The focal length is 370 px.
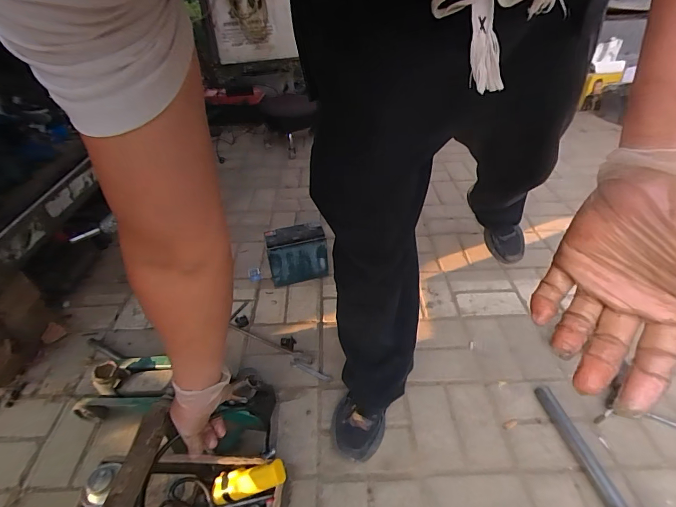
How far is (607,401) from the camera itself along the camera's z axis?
824 mm

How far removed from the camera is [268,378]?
876 millimetres

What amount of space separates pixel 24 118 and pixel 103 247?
607 millimetres

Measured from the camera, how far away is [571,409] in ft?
2.647

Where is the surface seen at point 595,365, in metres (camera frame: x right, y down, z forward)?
(0.160, 0.070, 0.230)

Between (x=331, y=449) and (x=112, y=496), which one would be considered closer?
(x=112, y=496)

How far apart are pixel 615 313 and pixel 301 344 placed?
0.779 metres

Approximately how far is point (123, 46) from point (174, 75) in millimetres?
29

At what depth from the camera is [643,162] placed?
21.7 cm

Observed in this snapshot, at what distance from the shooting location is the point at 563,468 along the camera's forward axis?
725 mm

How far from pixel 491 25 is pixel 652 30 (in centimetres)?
20.9

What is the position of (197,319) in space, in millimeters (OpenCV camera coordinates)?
(-141, 67, 372)

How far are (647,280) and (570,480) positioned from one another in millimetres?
679

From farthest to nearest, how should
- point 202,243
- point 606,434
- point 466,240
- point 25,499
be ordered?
1. point 466,240
2. point 606,434
3. point 25,499
4. point 202,243

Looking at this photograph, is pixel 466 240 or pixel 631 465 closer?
pixel 631 465

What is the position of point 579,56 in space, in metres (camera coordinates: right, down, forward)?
(0.312, -0.255, 0.477)

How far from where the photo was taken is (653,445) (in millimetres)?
761

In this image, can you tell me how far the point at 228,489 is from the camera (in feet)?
2.054

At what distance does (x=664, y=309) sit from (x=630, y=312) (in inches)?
0.65

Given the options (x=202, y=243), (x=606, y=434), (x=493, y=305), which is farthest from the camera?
(x=493, y=305)

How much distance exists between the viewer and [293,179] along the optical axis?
1.562 m

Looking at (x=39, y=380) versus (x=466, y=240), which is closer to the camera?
(x=39, y=380)

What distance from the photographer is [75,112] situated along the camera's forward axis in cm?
23.9
